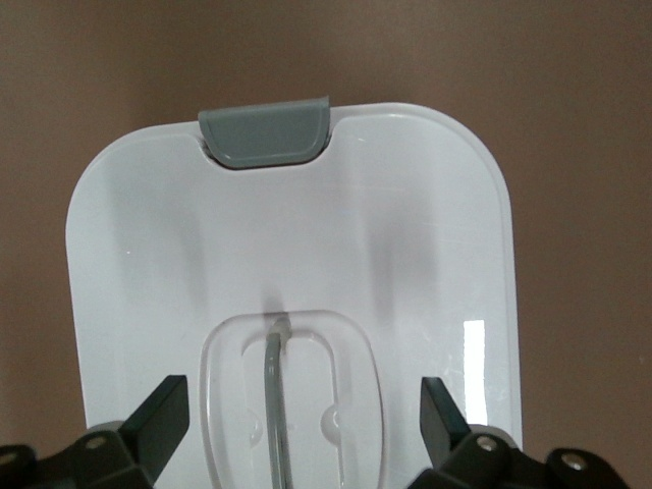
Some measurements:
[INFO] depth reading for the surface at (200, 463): 21.6 centimetres
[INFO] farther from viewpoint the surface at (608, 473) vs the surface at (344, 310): the surface at (344, 310)
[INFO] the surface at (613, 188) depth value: 33.2 centimetres
